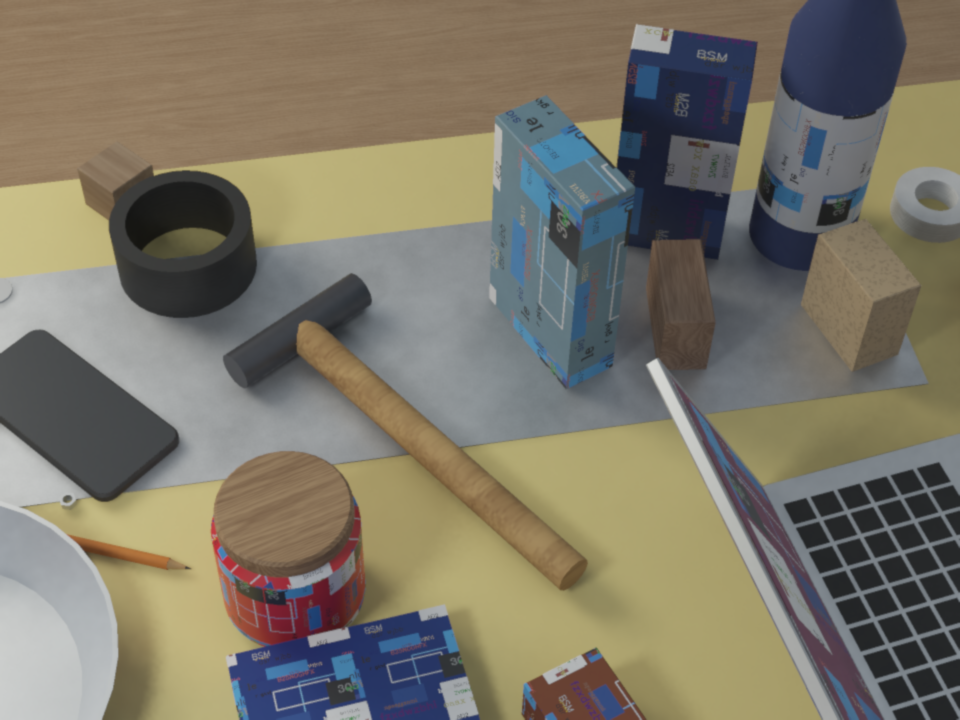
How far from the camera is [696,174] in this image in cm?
114.1

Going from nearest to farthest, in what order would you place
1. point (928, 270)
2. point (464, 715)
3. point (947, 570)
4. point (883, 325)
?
point (464, 715)
point (947, 570)
point (883, 325)
point (928, 270)

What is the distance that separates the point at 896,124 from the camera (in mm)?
1299

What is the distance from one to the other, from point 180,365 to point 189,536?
5.50 inches

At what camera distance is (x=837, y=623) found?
0.999 metres

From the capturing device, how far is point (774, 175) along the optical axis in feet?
3.769

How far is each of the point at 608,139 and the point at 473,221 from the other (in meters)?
0.138

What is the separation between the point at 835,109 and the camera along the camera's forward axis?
107.7cm

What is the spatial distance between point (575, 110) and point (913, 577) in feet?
5.007

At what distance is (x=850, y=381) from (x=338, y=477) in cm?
38.2

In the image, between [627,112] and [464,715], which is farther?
[627,112]

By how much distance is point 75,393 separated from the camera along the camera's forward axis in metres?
1.104

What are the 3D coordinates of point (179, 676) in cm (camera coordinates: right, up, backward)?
(-17.9, -18.8, -98.2)

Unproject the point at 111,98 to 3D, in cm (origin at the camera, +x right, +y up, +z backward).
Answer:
(-54.8, 38.9, -245.4)

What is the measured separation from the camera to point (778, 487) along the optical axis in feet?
3.483

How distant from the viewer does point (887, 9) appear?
1039 mm

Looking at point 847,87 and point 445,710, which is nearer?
point 445,710
